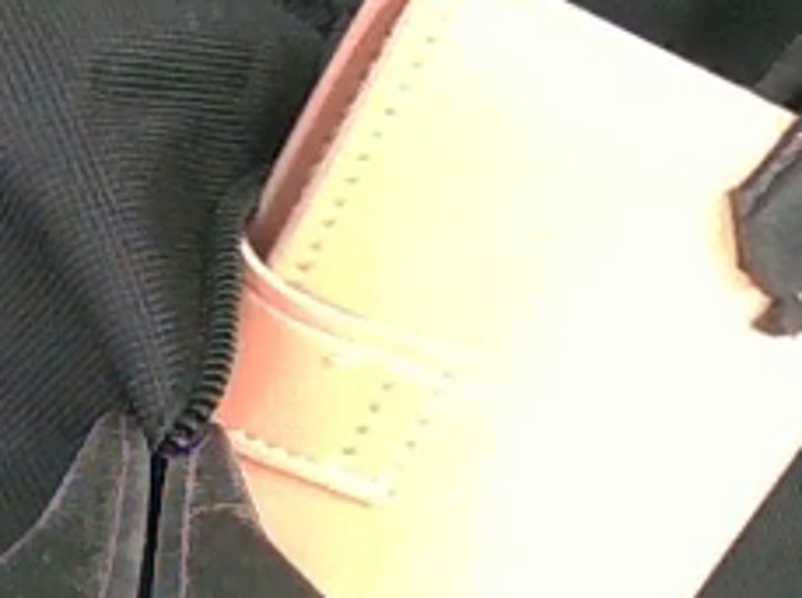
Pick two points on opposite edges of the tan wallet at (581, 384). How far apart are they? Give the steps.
Real span ≈ 7.4 cm
Endpoints: (279, 166), (756, 510)
Span in pixels = √((756 − 279)² + (510 − 166)²) = 588 px
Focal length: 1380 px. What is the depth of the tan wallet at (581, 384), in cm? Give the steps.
Depth = focal length × real span / span in pixels = 1380 × 7.4 / 588 = 17.4 cm
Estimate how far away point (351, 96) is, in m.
0.158
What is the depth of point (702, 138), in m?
0.152
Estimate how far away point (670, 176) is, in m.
0.153
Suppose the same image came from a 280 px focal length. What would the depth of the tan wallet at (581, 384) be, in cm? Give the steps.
Depth = focal length × real span / span in pixels = 280 × 7.4 / 588 = 3.5 cm
